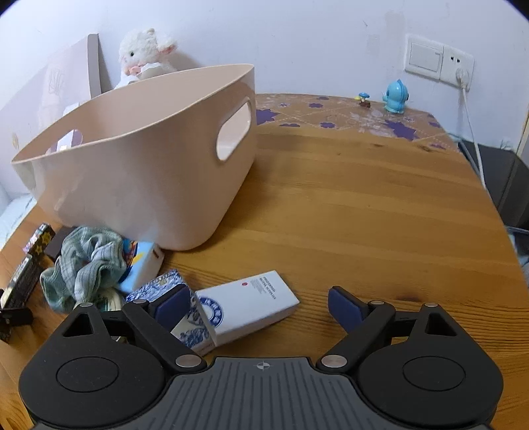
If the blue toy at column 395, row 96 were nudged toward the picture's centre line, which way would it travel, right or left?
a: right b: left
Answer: b
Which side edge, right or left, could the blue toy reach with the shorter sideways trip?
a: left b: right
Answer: b
